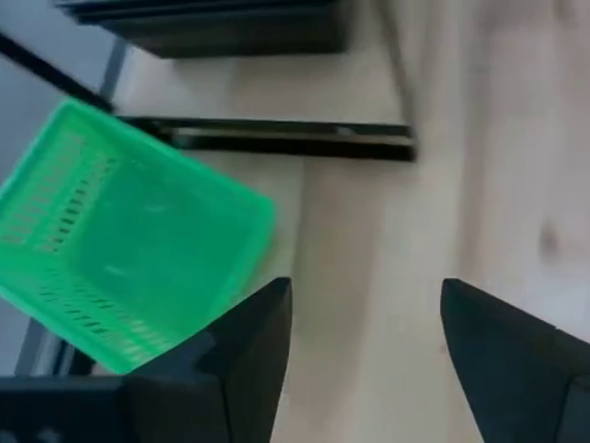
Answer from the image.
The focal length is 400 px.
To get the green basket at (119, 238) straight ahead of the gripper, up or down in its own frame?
down
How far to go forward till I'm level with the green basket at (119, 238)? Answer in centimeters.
20.3
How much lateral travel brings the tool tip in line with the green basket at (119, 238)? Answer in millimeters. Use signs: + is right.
-183
